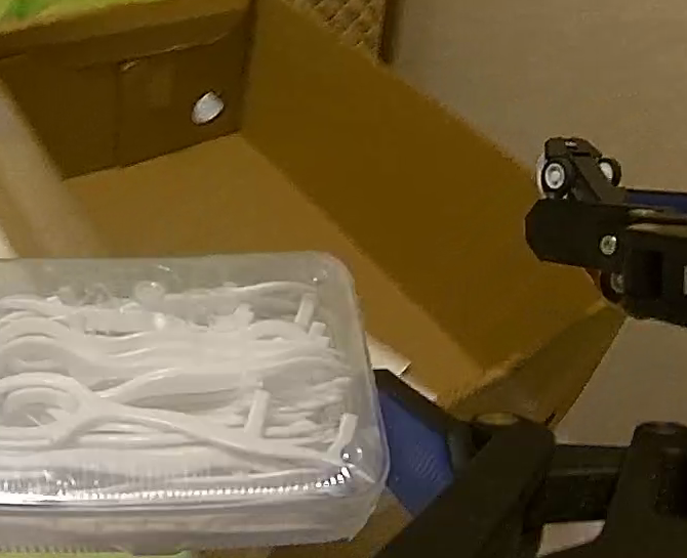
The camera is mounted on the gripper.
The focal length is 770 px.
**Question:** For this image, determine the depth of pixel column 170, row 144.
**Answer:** ~55.2 centimeters.

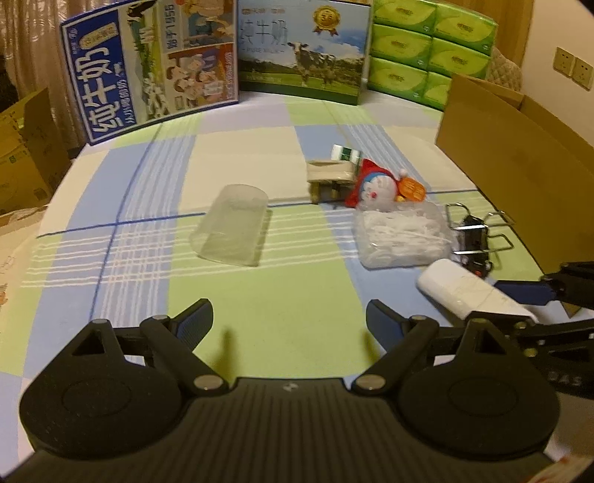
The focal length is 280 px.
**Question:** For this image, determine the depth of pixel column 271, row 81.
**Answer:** ~48.4 centimeters.

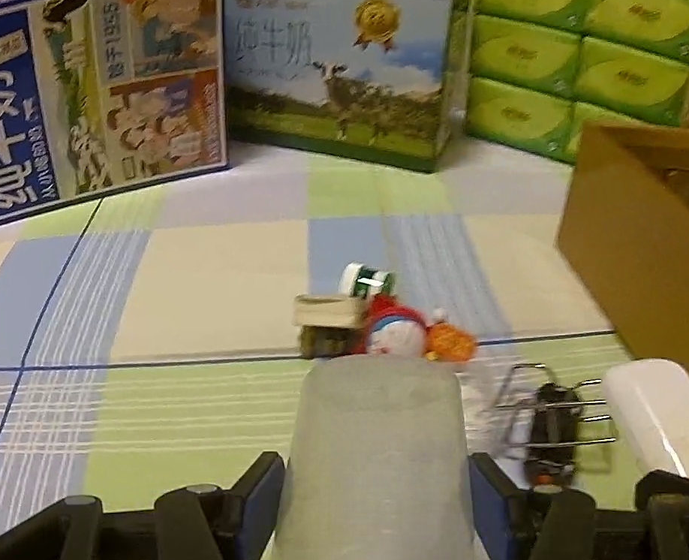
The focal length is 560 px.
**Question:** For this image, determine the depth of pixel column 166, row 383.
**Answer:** ~36.1 centimeters.

